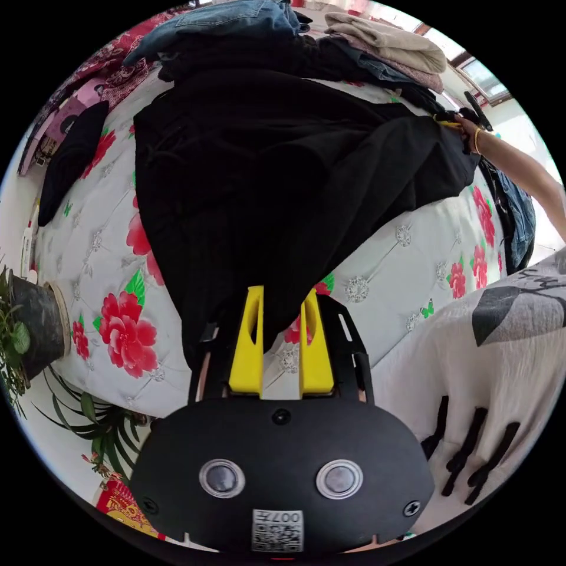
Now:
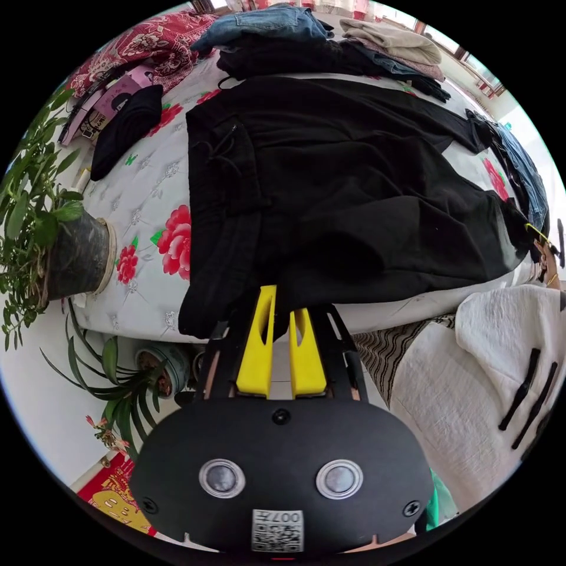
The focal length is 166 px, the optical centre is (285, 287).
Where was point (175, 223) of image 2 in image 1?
[109, 314]
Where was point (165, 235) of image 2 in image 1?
[104, 325]
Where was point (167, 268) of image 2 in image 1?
[114, 360]
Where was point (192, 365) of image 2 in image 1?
hidden
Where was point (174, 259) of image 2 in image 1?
[118, 354]
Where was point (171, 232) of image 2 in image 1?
[108, 324]
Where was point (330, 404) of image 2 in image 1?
on the gripper
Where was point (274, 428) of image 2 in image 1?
on the gripper
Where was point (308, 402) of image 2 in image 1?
on the gripper
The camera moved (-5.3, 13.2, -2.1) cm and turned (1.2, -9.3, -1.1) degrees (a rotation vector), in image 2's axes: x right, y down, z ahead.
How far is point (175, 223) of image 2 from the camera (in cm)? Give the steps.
Same point in image 1: (109, 314)
Lens distortion: too large to triangulate
Estimated depth ≈ 20.5 cm
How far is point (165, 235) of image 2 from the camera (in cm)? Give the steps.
Same point in image 1: (104, 325)
Lens distortion: too large to triangulate
Estimated depth ≈ 20.7 cm
